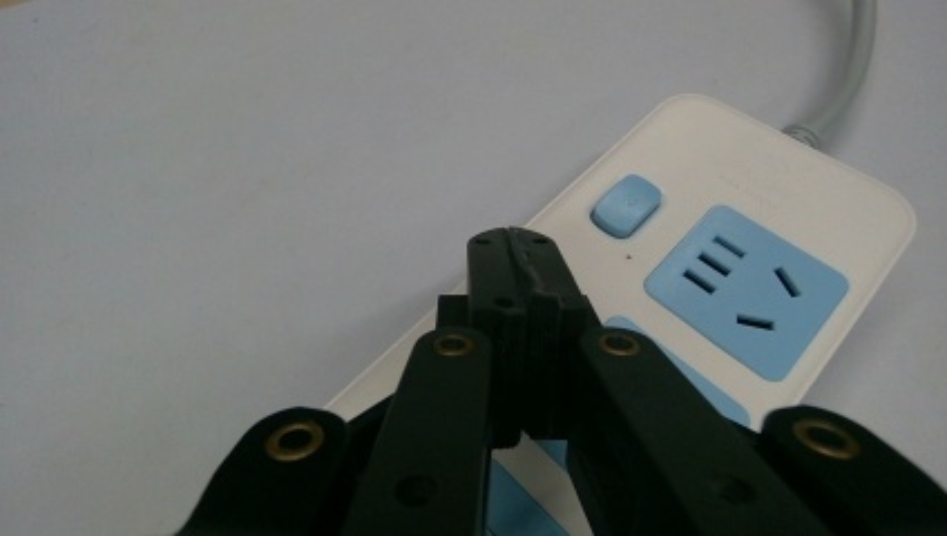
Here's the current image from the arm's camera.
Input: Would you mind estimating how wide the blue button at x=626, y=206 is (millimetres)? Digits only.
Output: 12
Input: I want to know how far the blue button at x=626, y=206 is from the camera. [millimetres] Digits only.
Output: 120
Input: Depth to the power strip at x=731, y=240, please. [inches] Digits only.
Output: 4.5
